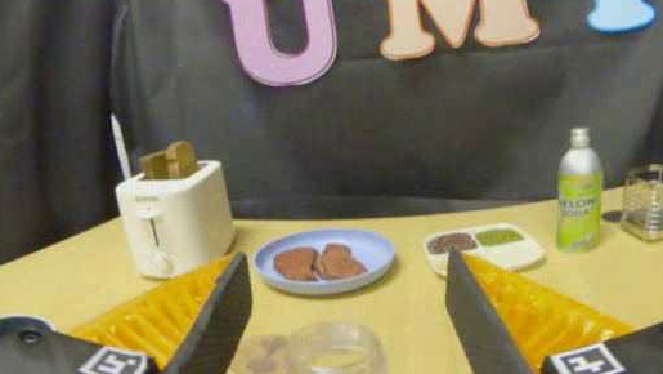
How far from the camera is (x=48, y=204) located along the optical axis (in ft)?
2.86

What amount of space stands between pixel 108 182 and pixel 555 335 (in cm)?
120.5

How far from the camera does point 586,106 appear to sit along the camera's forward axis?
74.2cm

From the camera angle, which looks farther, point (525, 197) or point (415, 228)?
point (525, 197)

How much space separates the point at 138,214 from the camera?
559 mm

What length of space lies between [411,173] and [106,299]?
2.222 ft

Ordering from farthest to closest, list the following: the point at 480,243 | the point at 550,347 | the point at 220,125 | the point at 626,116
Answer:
the point at 220,125 > the point at 626,116 > the point at 480,243 > the point at 550,347

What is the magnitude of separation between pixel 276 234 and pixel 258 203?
30.6 cm

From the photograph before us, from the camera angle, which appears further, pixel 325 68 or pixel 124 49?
pixel 124 49

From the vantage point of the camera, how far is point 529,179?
0.84 meters

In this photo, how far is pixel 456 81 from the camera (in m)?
0.82

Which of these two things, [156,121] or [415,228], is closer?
[415,228]

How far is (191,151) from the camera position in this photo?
0.71 m

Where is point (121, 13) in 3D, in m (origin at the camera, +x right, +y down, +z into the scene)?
(-0.636, -0.542, 1.033)

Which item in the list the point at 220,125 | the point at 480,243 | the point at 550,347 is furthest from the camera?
the point at 220,125

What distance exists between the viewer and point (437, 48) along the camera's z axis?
805 millimetres

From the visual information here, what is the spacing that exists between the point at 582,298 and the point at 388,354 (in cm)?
22.2

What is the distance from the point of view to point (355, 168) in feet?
3.16

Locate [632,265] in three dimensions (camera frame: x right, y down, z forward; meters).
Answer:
(0.369, 0.140, 0.429)

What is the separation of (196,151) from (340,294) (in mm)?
716

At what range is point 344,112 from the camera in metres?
0.92

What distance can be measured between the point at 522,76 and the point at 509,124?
0.387 feet

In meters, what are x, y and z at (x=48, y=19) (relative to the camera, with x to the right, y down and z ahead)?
(-0.744, -0.428, 0.821)
